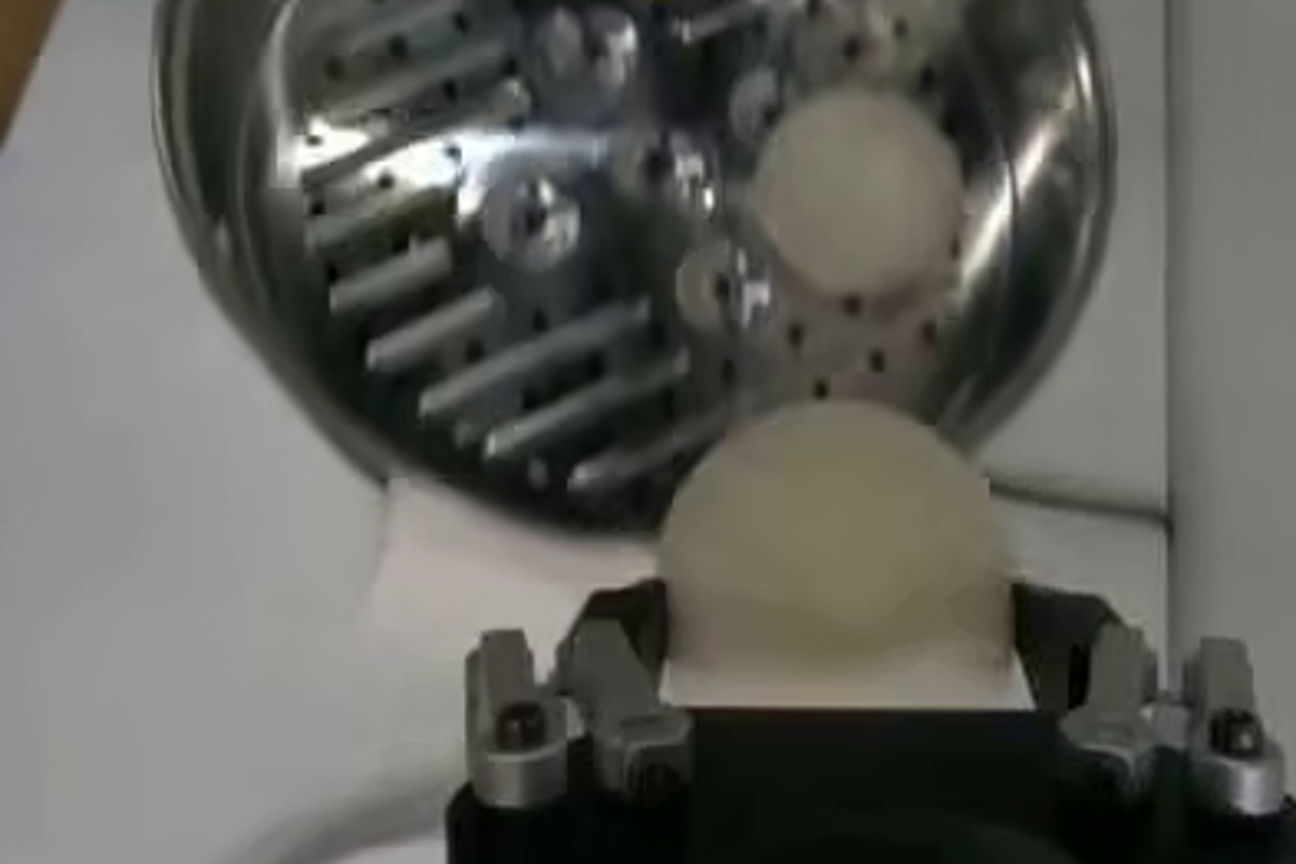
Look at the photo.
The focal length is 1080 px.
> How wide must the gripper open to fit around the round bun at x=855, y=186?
7.0 cm, roughly.
